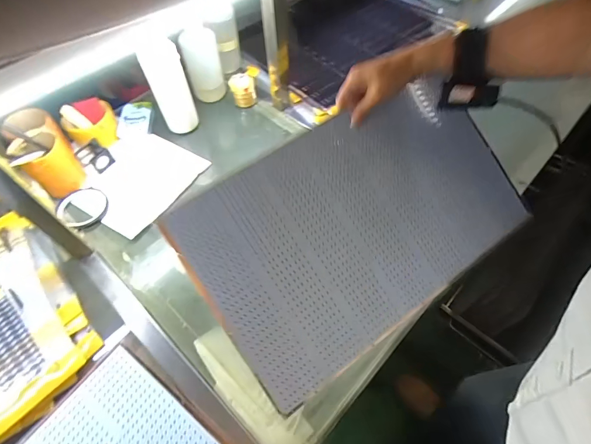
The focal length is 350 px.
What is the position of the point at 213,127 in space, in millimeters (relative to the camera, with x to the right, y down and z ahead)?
(-195, -224, 820)

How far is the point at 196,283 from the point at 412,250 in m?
0.315

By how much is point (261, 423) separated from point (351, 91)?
1.562 ft

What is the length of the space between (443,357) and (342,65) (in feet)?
3.020

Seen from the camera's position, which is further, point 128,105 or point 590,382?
point 128,105

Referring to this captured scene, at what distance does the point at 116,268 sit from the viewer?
57.6cm

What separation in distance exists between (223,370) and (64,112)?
23.24 inches

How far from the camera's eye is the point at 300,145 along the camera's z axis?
0.500 m

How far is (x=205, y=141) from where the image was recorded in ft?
2.746

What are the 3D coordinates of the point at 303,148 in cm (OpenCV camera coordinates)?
(1.2, -10.5, 49.9)

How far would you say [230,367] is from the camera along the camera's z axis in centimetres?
50.5

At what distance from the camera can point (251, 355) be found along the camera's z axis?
450 mm

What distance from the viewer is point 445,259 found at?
0.533m

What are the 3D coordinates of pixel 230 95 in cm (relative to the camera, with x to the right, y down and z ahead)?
(-14.8, -28.6, 78.4)

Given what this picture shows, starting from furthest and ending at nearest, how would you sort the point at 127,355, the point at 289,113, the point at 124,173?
the point at 289,113 → the point at 124,173 → the point at 127,355

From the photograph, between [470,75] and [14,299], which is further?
[14,299]

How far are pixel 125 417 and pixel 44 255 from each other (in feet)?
1.026

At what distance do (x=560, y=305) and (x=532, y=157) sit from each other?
573 millimetres

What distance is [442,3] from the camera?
107.9 cm

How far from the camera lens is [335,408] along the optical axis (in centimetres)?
46.8

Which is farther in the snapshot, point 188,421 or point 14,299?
point 14,299

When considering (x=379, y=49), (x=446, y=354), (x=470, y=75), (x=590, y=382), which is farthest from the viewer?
(x=446, y=354)

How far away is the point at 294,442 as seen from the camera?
0.452 metres
